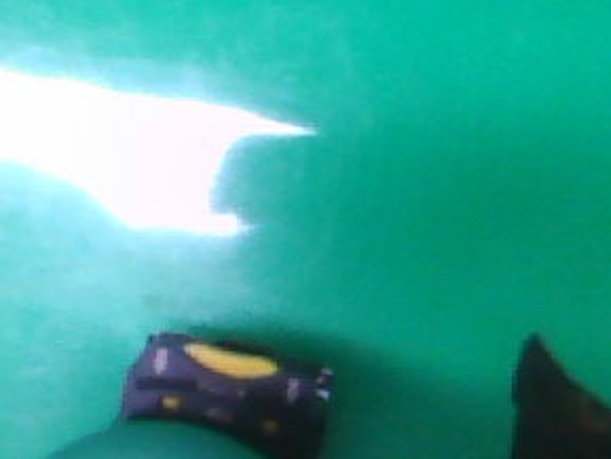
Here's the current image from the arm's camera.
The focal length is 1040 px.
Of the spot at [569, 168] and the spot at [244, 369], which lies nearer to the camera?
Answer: The spot at [244, 369]
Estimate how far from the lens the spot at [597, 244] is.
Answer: About 180 mm
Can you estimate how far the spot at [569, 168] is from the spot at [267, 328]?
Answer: About 58 mm
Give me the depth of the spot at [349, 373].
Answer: About 182 mm
